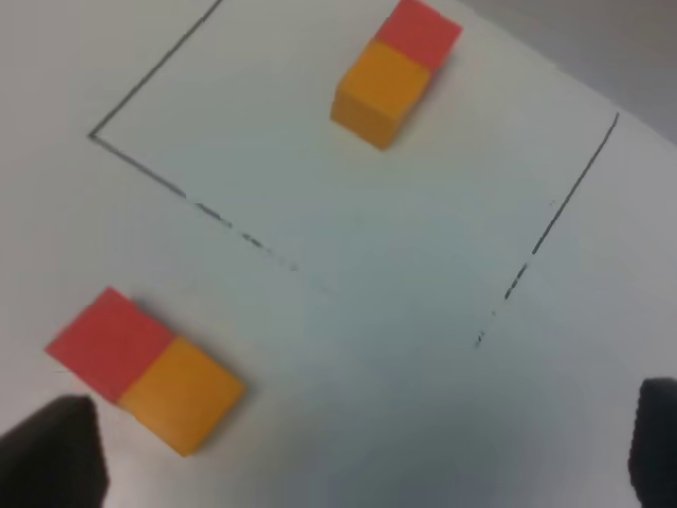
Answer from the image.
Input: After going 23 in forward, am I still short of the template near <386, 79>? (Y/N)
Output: N
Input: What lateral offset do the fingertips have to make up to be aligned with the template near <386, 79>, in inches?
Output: Something like 1.0 in to the right.
